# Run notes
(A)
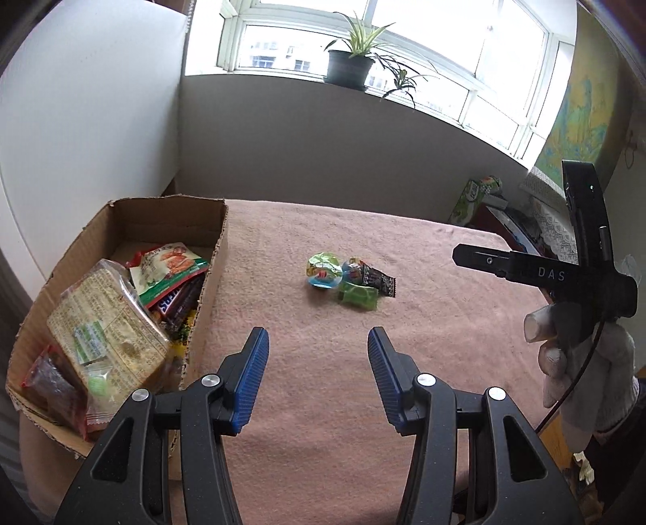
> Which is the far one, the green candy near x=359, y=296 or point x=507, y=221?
Point x=507, y=221.
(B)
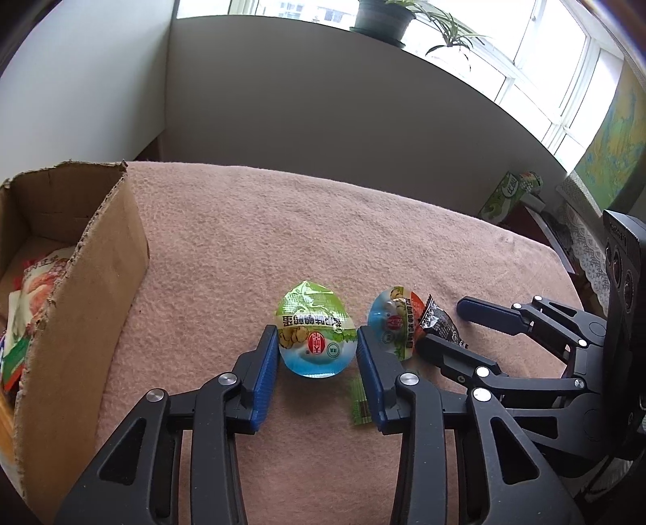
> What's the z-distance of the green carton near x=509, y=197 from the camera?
26.2 inches.
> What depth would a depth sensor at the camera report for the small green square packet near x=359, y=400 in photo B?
4.4 inches.
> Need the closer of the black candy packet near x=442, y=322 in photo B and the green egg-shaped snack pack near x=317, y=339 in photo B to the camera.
The green egg-shaped snack pack.
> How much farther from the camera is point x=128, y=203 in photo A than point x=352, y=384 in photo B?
4.2 inches.
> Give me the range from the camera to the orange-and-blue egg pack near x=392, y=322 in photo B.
4.9 inches.
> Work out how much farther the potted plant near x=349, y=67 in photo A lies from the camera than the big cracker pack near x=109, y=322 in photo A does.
16.5 inches.
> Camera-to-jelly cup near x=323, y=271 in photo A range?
10.4 inches.
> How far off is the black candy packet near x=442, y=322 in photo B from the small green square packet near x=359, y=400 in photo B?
2.6 inches.
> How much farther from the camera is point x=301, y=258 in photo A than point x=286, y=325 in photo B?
7.4 inches.
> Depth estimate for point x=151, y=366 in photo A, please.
5.1 inches.
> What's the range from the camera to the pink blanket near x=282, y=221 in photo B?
6.9 inches.
